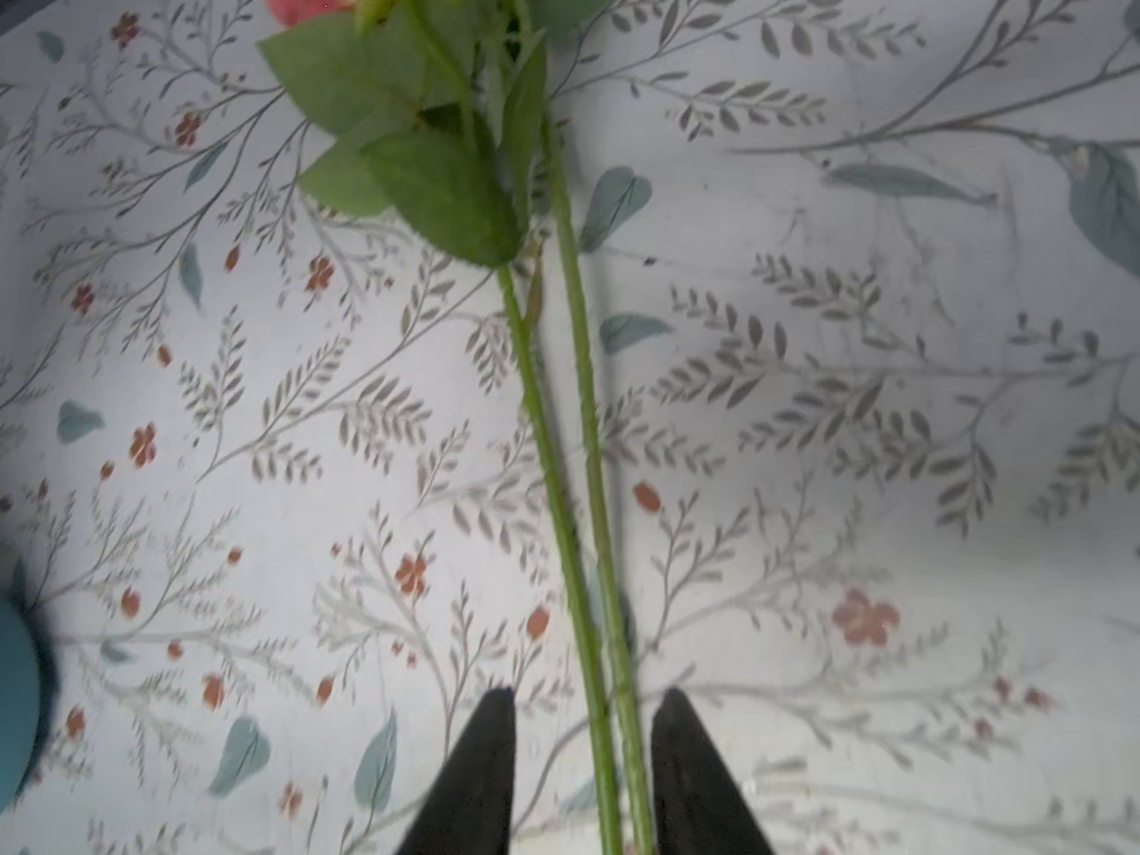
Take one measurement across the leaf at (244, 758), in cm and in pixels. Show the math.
Actual span ~ 2.5 cm
Opposite edges: (232, 791), (257, 723)
Span in the image = sqrt((257 - 232)**2 + (791 - 723)**2) = 72 px
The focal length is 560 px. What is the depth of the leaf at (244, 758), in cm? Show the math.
Distance = focal length * actual span / span in the image = 560 * 2.5 / 72 = 19.4 cm
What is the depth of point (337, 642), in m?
0.195
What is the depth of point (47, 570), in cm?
24.6
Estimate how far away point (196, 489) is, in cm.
22.4
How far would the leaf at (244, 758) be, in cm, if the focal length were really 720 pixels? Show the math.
Distance = focal length * actual span / span in the image = 720 * 2.5 / 72 = 25.0 cm
